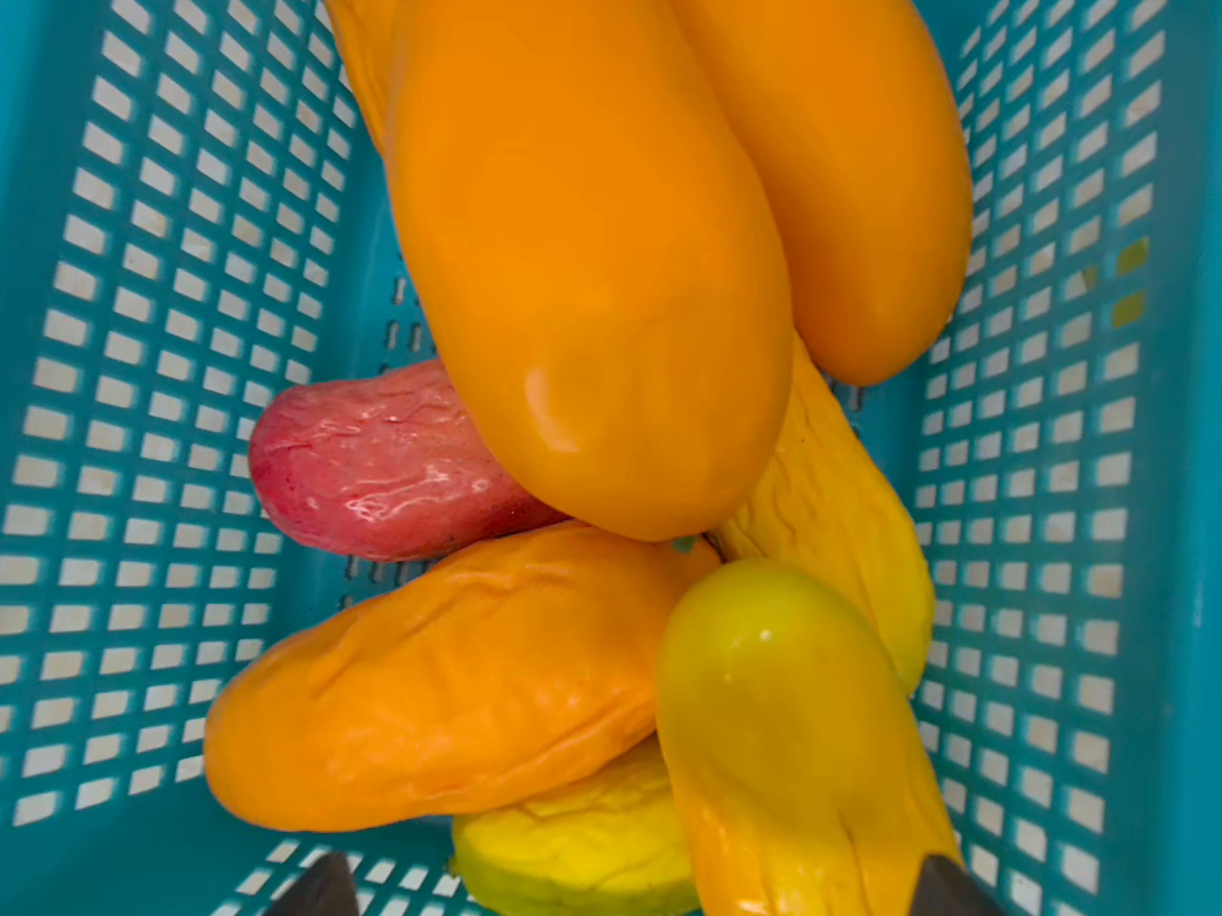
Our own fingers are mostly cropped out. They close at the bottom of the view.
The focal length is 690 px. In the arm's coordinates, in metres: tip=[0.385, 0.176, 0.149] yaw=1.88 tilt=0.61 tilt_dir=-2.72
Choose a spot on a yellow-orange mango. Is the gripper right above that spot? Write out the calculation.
Yellow-orange mango: pixel (799, 777)
Going straight down, the gripper lands at: (664, 821)
Offset right in the picture ≈ 0.025 m
Offset up in the picture ≈ 0.011 m
Picture right, in the arm's axes = (cos(yaw), sin(yaw)) = (cos(1.88), sin(1.88)) = (-0.304, 0.953)
Picture up, in the arm's axes = (-sin(yaw), cos(yaw)) = (-0.953, -0.304)
Move = offset right × picture right + offset up × picture up = 0.025 × (-0.304, 0.953) + 0.011 × (-0.953, -0.304) = (-0.018, 0.020) m
Goal = tip + move = (0.385, 0.176) + (-0.018, 0.020) = (0.367, 0.196) m
Distance to move = √((-0.018)² + 0.020²) = 0.027 m
Lined up (within 0.02 m)? 0.027 ≥ 0.02, so no
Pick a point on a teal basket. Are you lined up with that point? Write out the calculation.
Teal basket: pixel (2, 349)
Going straight down, the gripper lands at: (664, 821)
Offset right in the picture ≈ -0.137 m
Offset up in the picture ≈ 0.087 m
Picture right, in the arm's axes = (cos(yaw), sin(yaw)) = (cos(1.88), sin(1.88)) = (-0.304, 0.953)
Picture up, in the arm's axes = (-sin(yaw), cos(yaw)) = (-0.953, -0.304)
Move = offset right × picture right + offset up × picture up = -0.137 × (-0.304, 0.953) + 0.087 × (-0.953, -0.304) = (-0.041, -0.157) m
Goal = tip + move = (0.385, 0.176) + (-0.041, -0.157) = (0.344, 0.019) m
Distance to move = √((-0.041)² + (-0.157)²) = 0.162 m
Lined up (within 0.02 m)? 0.162 ≥ 0.02, so no
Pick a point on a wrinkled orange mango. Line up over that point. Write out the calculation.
Wrinkled orange mango: pixel (447, 680)
Going straight down, the gripper lands at: (664, 821)
Offset right in the picture ≈ -0.049 m
Offset up in the picture ≈ 0.023 m
Picture right, in the arm's axes = (cos(yaw), sin(yaw)) = (cos(1.88), sin(1.88)) = (-0.304, 0.953)
Picture up, in the arm's axes = (-sin(yaw), cos(yaw)) = (-0.953, -0.304)
Move = offset right × picture right + offset up × picture up = -0.049 × (-0.304, 0.953) + 0.023 × (-0.953, -0.304) = (-0.007, -0.054) m
Goal = tip + move = (0.385, 0.176) + (-0.007, -0.054) = (0.378, 0.122) m
Distance to move = √((-0.007)² + (-0.054)²) = 0.054 m
Lined up already (within 0.02 m)? 0.054 ≥ 0.02, so no
